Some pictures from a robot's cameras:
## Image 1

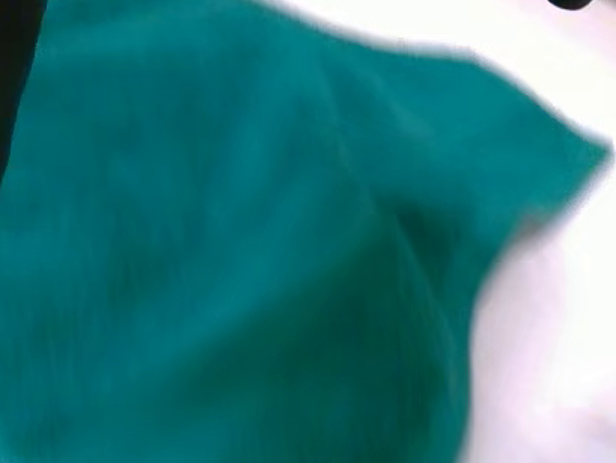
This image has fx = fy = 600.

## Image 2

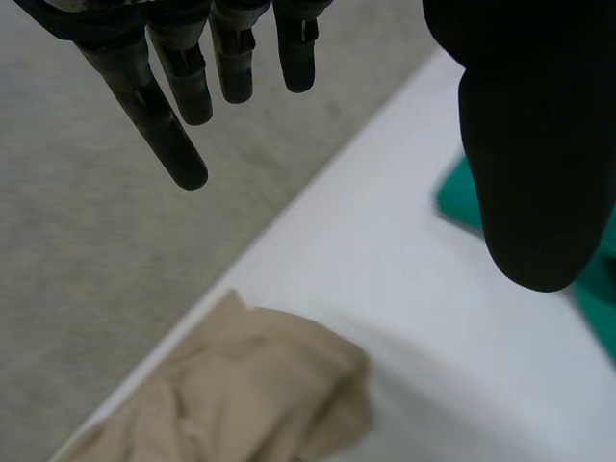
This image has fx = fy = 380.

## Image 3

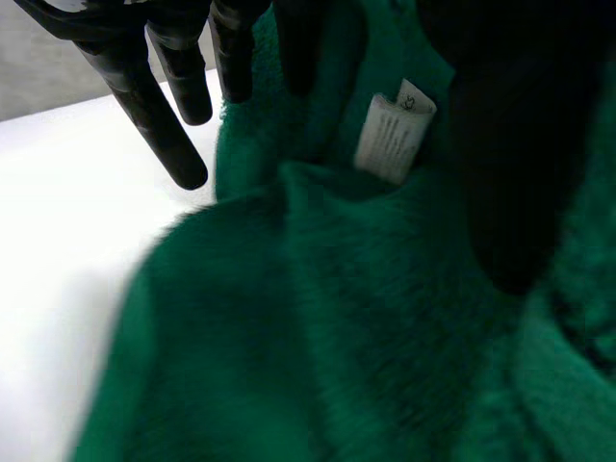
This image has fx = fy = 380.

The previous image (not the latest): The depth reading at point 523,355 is 23.1 cm.
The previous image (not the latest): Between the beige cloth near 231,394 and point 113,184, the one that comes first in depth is the beige cloth near 231,394.
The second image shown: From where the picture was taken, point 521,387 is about 21.8 cm away.
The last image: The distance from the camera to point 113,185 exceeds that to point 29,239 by 6.0 cm.
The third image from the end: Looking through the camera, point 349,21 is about 44.5 cm away.
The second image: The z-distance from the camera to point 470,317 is 27.5 cm.
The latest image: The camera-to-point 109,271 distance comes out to 21.4 cm.
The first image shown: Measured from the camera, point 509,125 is 37.6 cm away.
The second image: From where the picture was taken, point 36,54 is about 49.7 cm away.
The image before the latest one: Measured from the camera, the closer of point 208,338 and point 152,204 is point 208,338.
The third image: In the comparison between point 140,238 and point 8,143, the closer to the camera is point 140,238.
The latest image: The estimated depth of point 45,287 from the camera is 20.4 cm.
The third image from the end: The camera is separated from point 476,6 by 52.0 cm.
